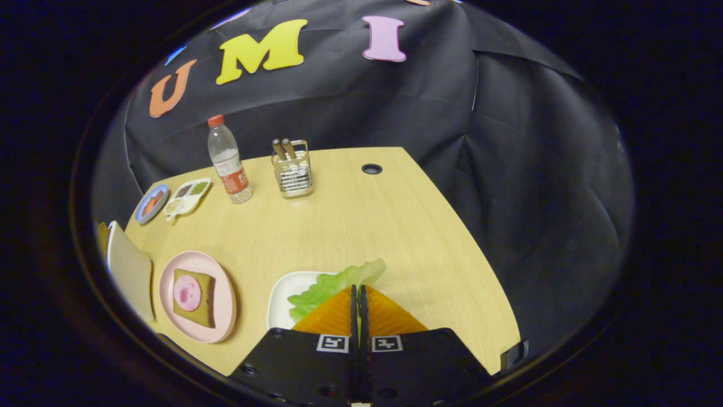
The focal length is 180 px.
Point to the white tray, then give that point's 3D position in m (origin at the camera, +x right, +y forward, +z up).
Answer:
(280, 302), at (-0.120, 0.198, -0.151)

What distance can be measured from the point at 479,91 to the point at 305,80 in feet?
2.32

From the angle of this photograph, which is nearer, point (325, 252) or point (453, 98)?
point (325, 252)

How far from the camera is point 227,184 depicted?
0.31m

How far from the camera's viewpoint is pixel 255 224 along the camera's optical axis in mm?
317

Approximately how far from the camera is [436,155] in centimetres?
83.0

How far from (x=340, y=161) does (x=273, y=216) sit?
29.9cm

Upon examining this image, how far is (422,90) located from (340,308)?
0.84 meters

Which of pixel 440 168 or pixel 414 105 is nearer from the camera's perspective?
pixel 414 105

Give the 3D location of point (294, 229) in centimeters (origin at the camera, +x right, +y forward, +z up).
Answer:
(-13.5, 32.2, -4.8)

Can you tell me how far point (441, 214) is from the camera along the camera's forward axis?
15.27 inches

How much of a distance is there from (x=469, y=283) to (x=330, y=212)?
30.8 cm

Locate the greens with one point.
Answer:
(332, 286)

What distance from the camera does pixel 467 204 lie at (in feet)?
2.52

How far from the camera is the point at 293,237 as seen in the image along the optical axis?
305 millimetres

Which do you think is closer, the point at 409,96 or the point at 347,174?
the point at 347,174

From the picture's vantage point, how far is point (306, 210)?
0.37 meters

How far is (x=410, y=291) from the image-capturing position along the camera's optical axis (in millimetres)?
241

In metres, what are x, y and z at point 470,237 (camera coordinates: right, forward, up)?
(0.220, 0.338, -0.073)

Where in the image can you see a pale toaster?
[129, 268]
